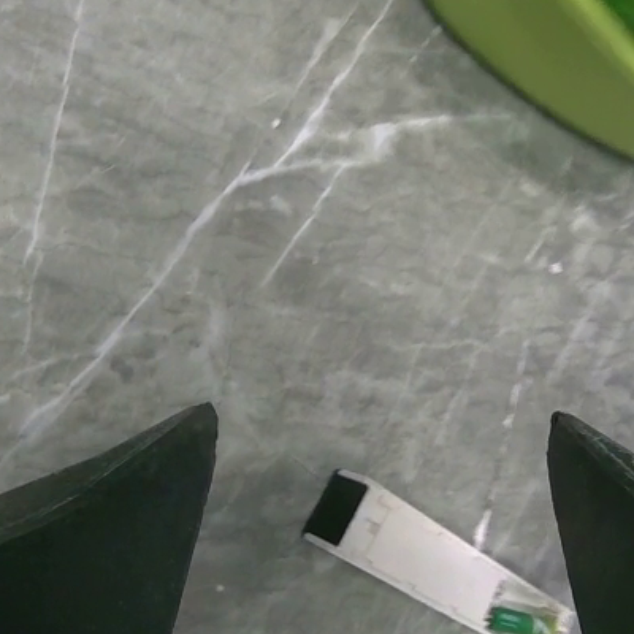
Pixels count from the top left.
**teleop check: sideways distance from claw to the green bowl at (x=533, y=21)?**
Right 51 mm

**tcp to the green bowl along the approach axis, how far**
158 mm

